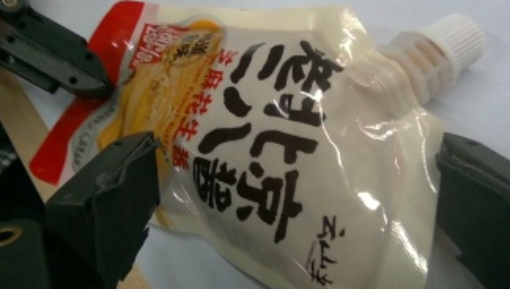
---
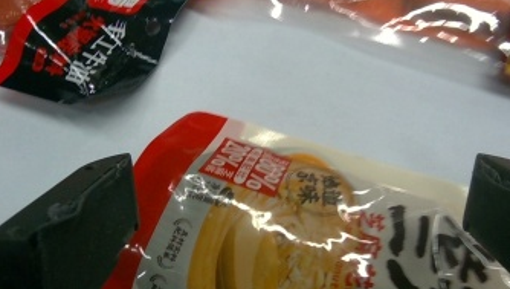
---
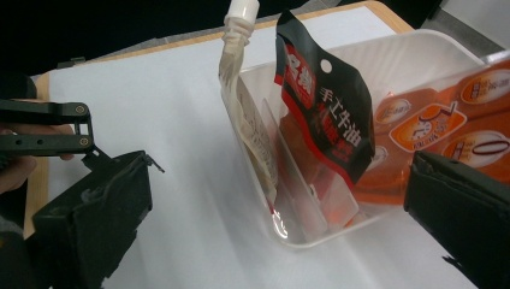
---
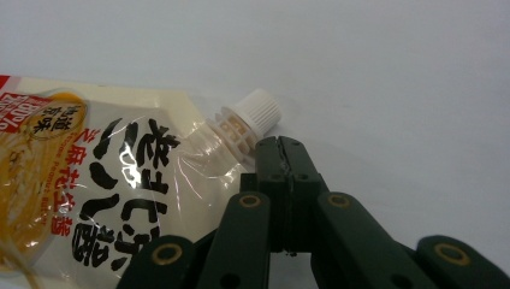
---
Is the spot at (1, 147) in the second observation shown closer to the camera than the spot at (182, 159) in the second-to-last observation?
Yes.
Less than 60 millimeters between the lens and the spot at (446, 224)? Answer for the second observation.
No.
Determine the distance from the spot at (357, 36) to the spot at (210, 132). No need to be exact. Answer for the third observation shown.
283 millimeters.
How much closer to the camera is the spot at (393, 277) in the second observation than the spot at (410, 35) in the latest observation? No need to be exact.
31 millimeters.
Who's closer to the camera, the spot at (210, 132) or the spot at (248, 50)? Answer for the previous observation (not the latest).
The spot at (210, 132).
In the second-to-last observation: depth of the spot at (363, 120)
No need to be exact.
137 millimeters.
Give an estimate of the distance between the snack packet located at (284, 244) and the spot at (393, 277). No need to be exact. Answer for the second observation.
35 millimeters.
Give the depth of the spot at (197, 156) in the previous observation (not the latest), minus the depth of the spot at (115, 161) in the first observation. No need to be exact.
200 millimeters.
